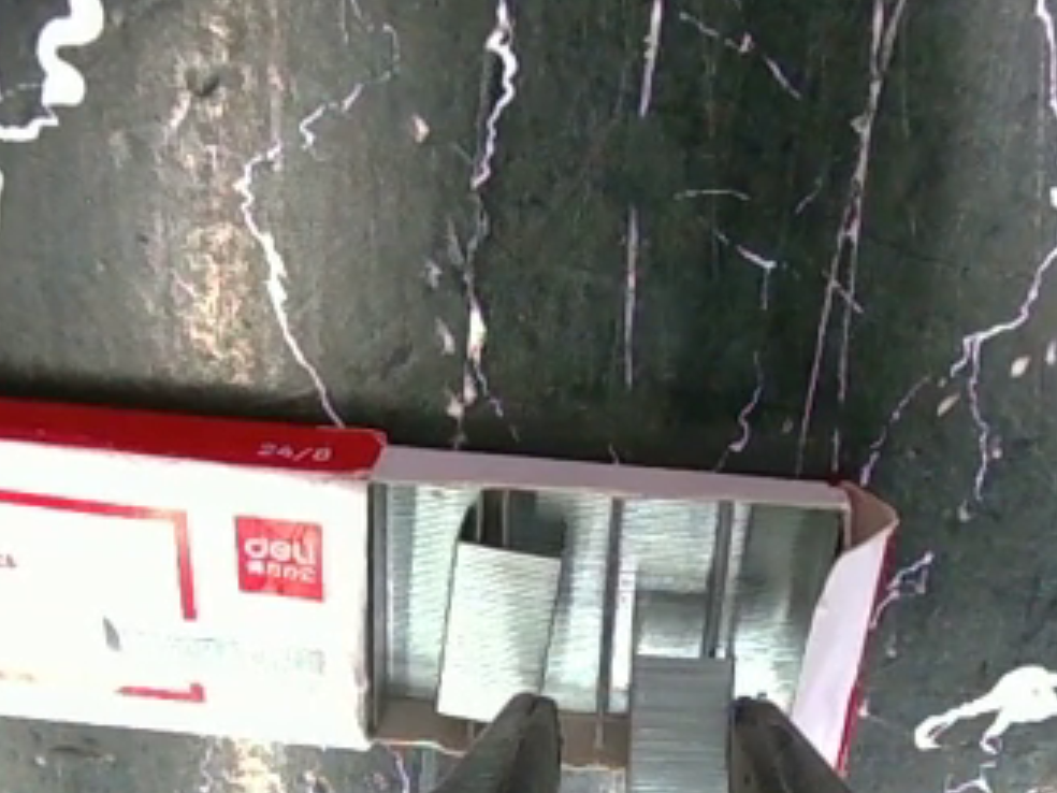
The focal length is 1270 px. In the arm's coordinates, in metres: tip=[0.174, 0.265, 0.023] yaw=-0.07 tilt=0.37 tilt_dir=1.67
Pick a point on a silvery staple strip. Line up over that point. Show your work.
Silvery staple strip: pixel (504, 591)
Going straight down, the gripper lands at: (652, 703)
Offset right in the picture ≈ -0.017 m
Offset up in the picture ≈ 0.015 m
Picture right, in the arm's axes = (cos(yaw), sin(yaw)) = (cos(-0.07), sin(-0.07)) = (0.998, -0.070)
Picture up, in the arm's axes = (-sin(yaw), cos(yaw)) = (0.070, 0.998)
Move = offset right × picture right + offset up × picture up = -0.017 × (0.998, -0.070) + 0.015 × (0.070, 0.998) = (-0.016, 0.016) m
New position = tip + move = (0.174, 0.265) + (-0.016, 0.016) = (0.158, 0.281) m
Length of the move = √((-0.016)² + 0.016²) = 0.023 m
Already lined up (within 0.02 m)? 0.023 ≥ 0.02, so no
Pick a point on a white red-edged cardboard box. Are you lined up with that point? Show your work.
White red-edged cardboard box: pixel (30, 559)
Going straight down, the gripper lands at: (652, 703)
Offset right in the picture ≈ -0.071 m
Offset up in the picture ≈ 0.021 m
Picture right, in the arm's axes = (cos(yaw), sin(yaw)) = (cos(-0.07), sin(-0.07)) = (0.998, -0.070)
Picture up, in the arm's axes = (-sin(yaw), cos(yaw)) = (0.070, 0.998)
Move = offset right × picture right + offset up × picture up = -0.071 × (0.998, -0.070) + 0.021 × (0.070, 0.998) = (-0.069, 0.026) m
New position = tip + move = (0.174, 0.265) + (-0.069, 0.026) = (0.105, 0.291) m
Length of the move = √((-0.069)² + 0.026²) = 0.074 m
Lined up (within 0.02 m)? 0.074 ≥ 0.02, so no
